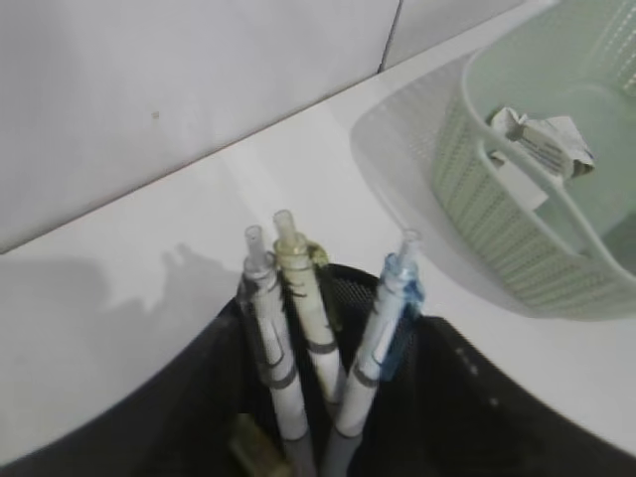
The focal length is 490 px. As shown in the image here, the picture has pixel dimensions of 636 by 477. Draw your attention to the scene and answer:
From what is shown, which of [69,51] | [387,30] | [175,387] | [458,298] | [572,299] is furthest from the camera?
[387,30]

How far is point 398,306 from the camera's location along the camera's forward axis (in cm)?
14.9

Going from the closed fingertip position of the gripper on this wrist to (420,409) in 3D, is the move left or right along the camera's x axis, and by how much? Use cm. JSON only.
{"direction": "right", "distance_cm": 2.2}

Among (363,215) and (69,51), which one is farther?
(363,215)

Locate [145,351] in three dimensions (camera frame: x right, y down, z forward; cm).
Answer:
(-8.5, 6.4, 24.1)

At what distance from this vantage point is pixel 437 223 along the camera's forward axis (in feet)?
0.951

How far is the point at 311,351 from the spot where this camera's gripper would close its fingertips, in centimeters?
4.9

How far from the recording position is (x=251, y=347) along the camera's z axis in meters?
0.160

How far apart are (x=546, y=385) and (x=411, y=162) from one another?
145 millimetres

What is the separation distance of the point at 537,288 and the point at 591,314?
0.026 m

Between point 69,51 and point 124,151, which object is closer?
point 69,51

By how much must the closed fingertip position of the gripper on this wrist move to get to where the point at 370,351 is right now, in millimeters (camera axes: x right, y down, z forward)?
(14, 10, 37)

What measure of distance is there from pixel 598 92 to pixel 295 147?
0.706 ft

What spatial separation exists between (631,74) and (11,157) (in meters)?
0.372

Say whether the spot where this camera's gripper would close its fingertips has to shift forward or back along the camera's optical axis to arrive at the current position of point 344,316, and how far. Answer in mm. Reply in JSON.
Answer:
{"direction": "forward", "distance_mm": 49}

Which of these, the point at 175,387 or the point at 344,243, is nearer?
the point at 175,387

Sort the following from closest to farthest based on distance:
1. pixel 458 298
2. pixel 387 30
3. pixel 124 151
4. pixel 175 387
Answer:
pixel 175 387, pixel 124 151, pixel 458 298, pixel 387 30

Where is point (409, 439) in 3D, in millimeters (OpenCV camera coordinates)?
(29, 69, 156)

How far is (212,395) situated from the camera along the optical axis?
9.3 cm

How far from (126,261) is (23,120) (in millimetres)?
88

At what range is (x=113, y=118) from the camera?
228mm

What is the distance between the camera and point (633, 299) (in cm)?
19.6

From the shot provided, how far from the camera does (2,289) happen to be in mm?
246

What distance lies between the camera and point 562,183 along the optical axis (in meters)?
0.275

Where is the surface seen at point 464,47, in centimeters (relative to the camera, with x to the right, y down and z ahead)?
(10.6, -12.6, 35.7)

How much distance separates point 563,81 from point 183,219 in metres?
0.261

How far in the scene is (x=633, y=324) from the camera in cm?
27.6
